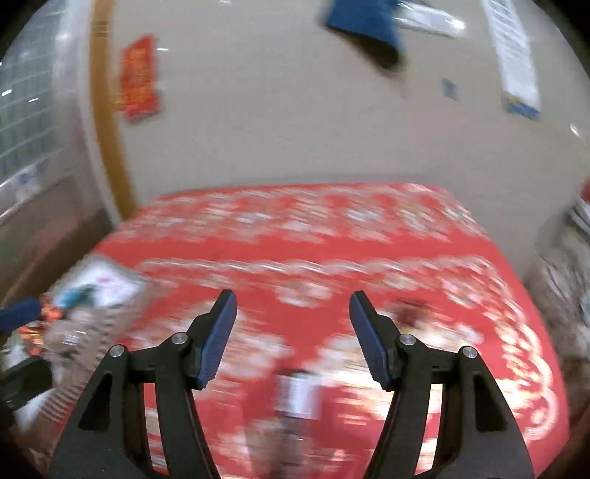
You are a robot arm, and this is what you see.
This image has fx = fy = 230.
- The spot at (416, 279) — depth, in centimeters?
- about 24.7cm
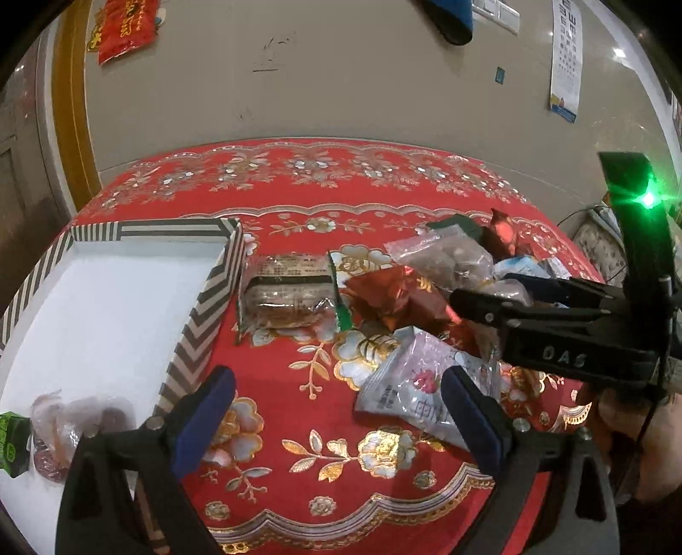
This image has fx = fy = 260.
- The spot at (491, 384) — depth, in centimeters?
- about 13.4cm
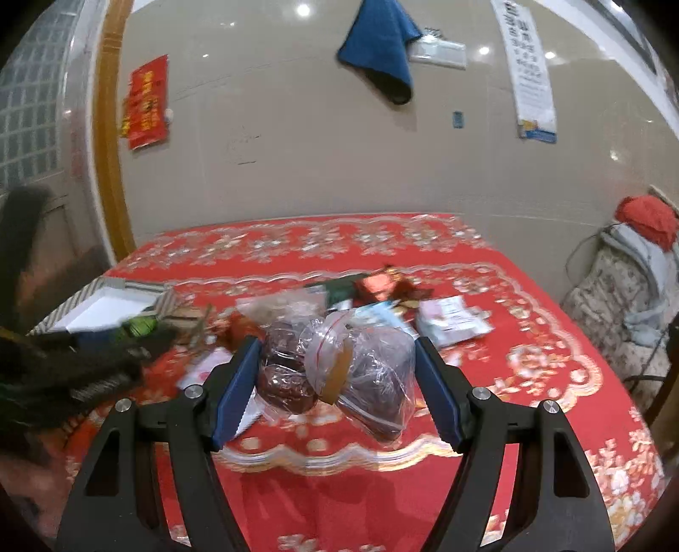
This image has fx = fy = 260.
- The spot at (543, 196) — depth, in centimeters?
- about 62.5cm
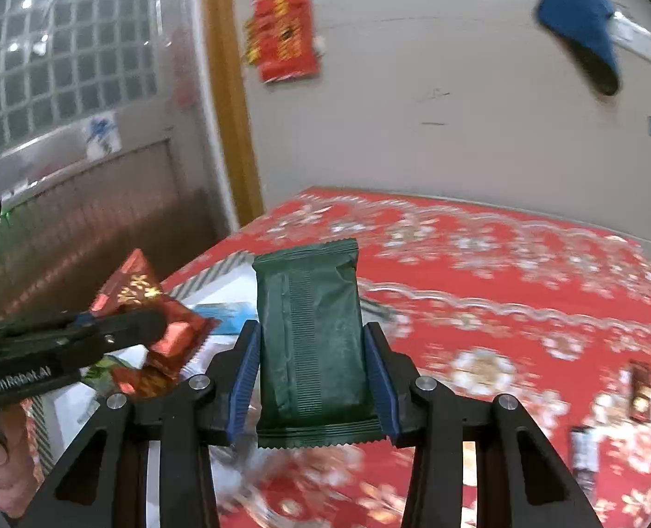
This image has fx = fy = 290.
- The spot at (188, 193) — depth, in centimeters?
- about 60.9cm
